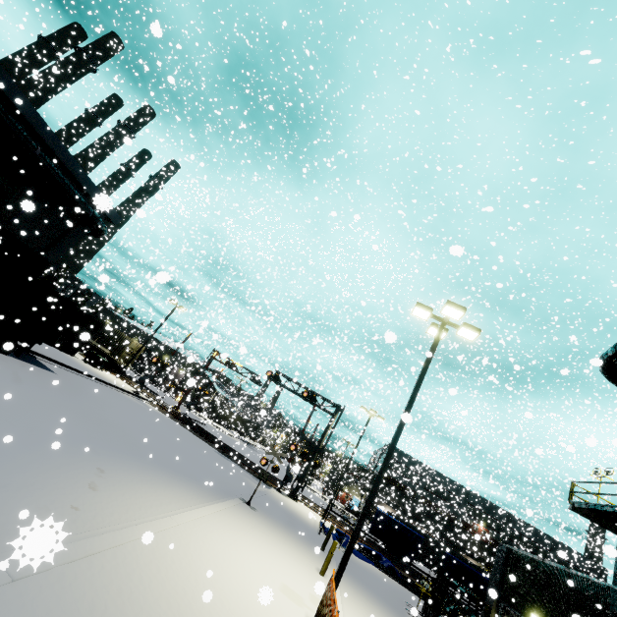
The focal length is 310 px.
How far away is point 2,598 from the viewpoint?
11.7 ft

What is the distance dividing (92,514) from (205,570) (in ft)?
9.12

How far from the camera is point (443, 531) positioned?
59.2m

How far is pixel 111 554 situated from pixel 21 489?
2.45 m

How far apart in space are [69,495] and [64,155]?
2072 cm

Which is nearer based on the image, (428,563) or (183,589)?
(183,589)

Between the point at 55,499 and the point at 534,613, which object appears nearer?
the point at 55,499

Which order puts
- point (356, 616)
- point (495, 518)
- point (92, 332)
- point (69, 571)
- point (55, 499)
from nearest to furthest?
point (69, 571), point (55, 499), point (356, 616), point (92, 332), point (495, 518)

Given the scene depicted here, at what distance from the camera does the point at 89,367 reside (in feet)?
89.6

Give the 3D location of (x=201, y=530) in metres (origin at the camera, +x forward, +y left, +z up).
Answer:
(8.89, 3.03, -6.29)

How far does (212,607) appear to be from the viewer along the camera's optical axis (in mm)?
5809

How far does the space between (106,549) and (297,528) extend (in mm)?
13981

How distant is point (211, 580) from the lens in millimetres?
6701

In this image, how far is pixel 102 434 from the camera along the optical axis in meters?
12.7

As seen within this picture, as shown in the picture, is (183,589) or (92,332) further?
(92,332)

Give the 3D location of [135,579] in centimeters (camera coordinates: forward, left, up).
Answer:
(526, 292, -455)

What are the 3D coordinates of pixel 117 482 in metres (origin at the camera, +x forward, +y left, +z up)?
(9.20, 5.62, -5.14)

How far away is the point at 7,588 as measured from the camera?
147 inches

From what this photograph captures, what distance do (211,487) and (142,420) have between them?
877 cm

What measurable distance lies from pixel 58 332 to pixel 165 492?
12.1m

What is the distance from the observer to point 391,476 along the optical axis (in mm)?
63663

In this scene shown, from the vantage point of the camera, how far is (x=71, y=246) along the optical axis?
22624 mm

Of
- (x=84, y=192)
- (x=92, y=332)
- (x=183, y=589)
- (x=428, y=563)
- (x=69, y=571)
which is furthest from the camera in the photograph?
(x=428, y=563)
